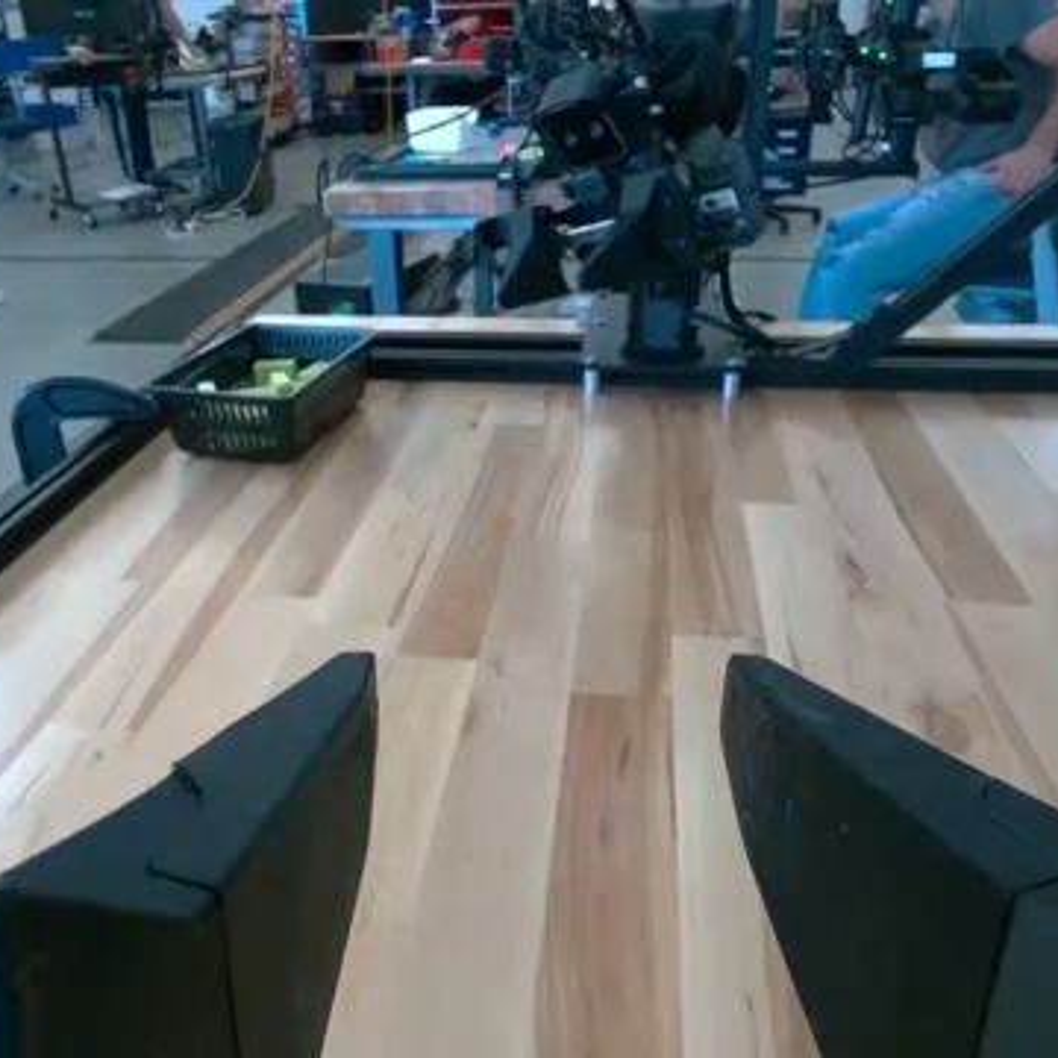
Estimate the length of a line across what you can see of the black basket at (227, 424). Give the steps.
True size ≈ 15.0 cm
Opposite edges: (154, 393), (360, 393)
Size in pixels = 360 - 154 = 206 px
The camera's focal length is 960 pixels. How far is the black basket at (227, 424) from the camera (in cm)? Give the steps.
Distance from the camera = focal length · true size / size in pixels = 960 · 15.0 / 206 = 69.9 cm
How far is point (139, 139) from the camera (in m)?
4.79
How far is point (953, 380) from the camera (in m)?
0.72
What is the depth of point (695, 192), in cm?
55.8
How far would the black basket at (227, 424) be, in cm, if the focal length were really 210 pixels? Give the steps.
Distance from the camera = focal length · true size / size in pixels = 210 · 15.0 / 206 = 15.3 cm
